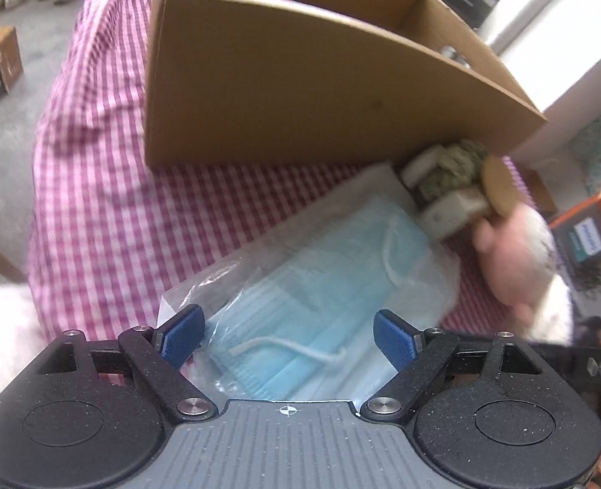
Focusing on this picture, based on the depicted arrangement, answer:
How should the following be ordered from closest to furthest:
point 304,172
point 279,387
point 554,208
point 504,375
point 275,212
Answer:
point 504,375
point 279,387
point 275,212
point 304,172
point 554,208

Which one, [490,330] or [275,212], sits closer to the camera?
[275,212]

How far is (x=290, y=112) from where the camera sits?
16.3cm

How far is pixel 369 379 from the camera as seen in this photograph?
16.7 cm

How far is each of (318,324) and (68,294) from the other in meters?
0.128

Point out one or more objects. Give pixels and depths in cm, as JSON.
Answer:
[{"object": "plush toy", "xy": [520, 250], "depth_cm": 19.9}, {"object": "greenish cloth", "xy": [455, 166], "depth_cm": 20.3}, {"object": "cardboard box", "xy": [288, 83], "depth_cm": 14.2}, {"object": "pink checked cloth", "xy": [87, 195], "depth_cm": 14.3}]

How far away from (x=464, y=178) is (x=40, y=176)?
265 mm

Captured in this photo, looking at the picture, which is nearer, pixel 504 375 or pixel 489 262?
pixel 504 375

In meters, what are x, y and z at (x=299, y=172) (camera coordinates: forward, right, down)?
(0.218, -0.001, -0.049)

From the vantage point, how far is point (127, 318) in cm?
13.1

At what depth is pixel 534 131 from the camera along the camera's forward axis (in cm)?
25.2

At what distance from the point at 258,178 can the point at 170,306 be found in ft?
0.325

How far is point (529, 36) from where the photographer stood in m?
0.676

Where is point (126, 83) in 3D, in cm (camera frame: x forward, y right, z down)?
(18.3, -12.3, -11.4)

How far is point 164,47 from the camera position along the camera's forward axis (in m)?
0.099

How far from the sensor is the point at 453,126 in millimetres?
214

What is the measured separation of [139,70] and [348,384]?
0.253 m

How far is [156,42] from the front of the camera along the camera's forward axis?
0.096 m
